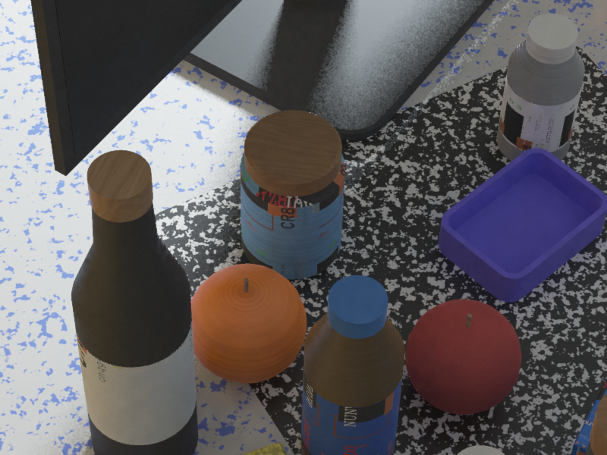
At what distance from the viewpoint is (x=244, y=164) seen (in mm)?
1034

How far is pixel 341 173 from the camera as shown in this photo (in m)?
1.03

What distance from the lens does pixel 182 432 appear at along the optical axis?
971mm

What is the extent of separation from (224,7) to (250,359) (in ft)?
0.71

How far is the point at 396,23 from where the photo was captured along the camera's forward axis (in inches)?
47.28

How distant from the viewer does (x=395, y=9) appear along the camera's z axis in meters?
1.21

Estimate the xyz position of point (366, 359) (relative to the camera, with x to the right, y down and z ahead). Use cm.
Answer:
(3.2, 6.7, 90.2)

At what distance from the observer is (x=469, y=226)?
110.3cm

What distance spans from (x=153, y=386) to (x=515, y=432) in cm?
22.3

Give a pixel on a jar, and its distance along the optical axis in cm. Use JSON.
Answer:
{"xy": [292, 193], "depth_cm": 101.2}

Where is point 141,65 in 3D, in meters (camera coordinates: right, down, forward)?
(-0.091, -0.091, 1.006)

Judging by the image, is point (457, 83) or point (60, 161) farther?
point (457, 83)

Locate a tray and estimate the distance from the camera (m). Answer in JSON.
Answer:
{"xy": [522, 224], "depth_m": 1.105}

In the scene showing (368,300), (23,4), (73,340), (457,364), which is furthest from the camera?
(23,4)

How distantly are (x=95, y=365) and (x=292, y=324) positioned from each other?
0.440 ft

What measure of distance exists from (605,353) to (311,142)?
21.4 cm

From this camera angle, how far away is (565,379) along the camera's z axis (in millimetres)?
1038

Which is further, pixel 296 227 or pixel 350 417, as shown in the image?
pixel 296 227

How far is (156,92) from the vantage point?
117.2 cm
